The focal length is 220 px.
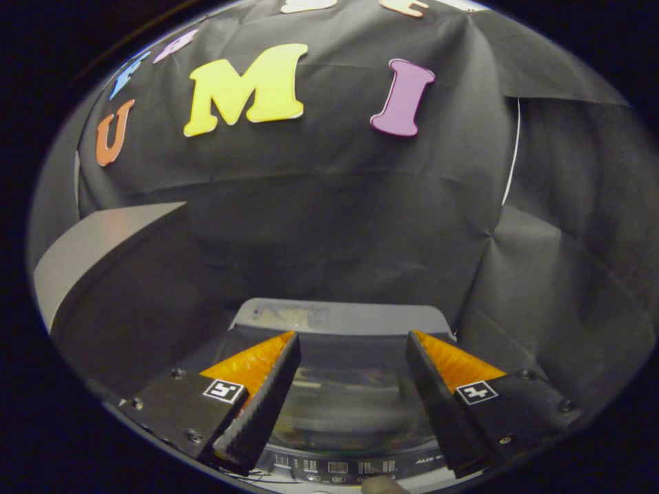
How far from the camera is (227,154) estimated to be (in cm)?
35.2

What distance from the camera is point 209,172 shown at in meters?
0.372

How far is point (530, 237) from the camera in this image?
345 millimetres

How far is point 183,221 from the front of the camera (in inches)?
17.60

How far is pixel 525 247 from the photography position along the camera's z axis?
0.359 meters

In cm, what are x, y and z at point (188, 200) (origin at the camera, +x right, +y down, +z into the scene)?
(-31.7, -11.6, 40.5)

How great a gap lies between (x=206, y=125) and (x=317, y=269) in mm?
434

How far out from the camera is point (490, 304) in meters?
0.446

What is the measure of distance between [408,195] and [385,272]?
0.206 metres

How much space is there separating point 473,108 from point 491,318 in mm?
584

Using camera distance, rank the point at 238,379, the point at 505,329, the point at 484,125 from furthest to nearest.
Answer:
the point at 505,329, the point at 484,125, the point at 238,379

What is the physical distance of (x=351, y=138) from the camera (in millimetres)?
343

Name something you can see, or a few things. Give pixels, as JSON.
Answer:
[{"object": "grey slanted panel", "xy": [98, 250]}, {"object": "washer", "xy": [342, 319]}, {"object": "control strip", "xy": [338, 466]}, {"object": "lid", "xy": [352, 405]}]

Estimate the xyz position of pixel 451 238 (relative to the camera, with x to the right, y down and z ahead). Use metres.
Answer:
(0.267, -0.023, 0.436)

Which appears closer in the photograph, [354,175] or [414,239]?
[354,175]

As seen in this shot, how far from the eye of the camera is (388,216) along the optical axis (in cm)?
42.8

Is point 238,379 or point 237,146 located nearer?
point 238,379

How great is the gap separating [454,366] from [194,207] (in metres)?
0.521
